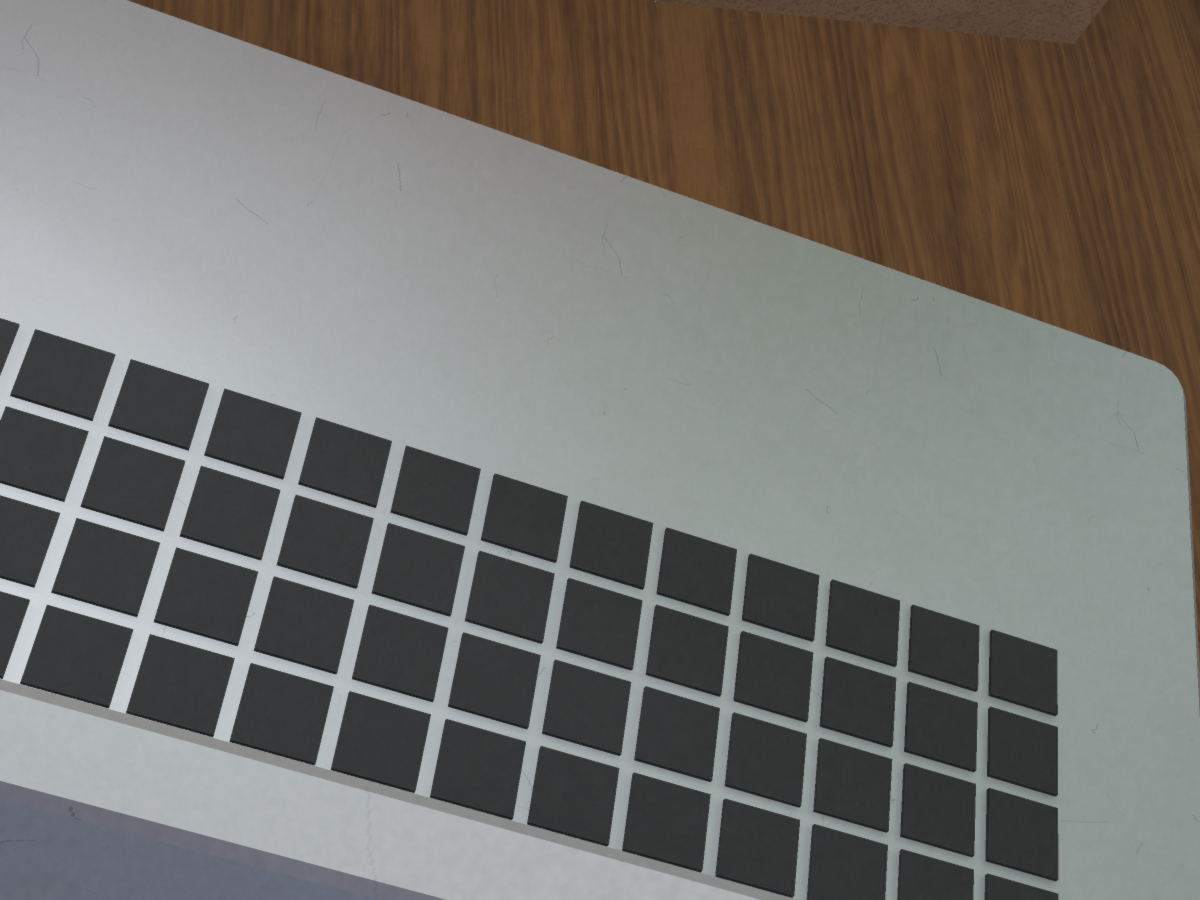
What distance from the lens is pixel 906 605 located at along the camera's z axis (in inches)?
16.95

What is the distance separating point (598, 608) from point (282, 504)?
0.07m

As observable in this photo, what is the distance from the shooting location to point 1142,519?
468 mm

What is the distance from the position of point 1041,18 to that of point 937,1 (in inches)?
1.39

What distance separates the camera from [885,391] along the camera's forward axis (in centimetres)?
46.1

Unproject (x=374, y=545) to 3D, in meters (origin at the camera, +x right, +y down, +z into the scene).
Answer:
(-0.044, 0.019, 0.393)

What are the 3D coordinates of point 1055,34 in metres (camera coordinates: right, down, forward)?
(0.129, -0.118, 0.568)

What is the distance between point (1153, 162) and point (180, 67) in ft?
0.90

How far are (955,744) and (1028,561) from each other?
0.179ft

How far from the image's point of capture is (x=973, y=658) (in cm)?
42.8

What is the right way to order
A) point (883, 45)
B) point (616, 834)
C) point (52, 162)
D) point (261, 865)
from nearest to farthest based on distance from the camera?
point (261, 865) < point (616, 834) < point (52, 162) < point (883, 45)

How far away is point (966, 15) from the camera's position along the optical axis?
55.3cm

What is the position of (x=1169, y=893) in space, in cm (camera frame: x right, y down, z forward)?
(11.8, 9.2, 41.5)

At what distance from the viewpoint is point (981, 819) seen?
408mm

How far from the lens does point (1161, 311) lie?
1.727 feet

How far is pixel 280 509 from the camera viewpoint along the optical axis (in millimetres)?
390

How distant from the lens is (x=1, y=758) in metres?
0.14

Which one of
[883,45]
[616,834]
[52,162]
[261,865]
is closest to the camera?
[261,865]

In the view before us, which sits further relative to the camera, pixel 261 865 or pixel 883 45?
pixel 883 45

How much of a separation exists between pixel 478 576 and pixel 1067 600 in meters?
0.14

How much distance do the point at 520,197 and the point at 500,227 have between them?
0.01m

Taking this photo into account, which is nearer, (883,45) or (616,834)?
(616,834)

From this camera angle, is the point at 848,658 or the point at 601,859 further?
the point at 848,658
